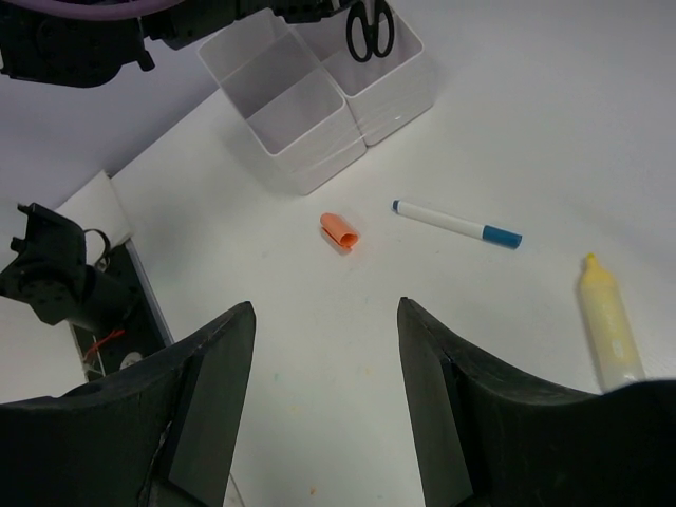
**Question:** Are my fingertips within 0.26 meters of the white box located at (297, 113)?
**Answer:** No

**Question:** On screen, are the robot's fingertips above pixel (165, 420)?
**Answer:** Yes

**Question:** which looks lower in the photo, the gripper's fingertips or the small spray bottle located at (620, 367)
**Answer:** The small spray bottle located at (620, 367)

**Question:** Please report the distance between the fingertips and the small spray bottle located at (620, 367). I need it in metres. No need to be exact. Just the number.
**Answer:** 0.23

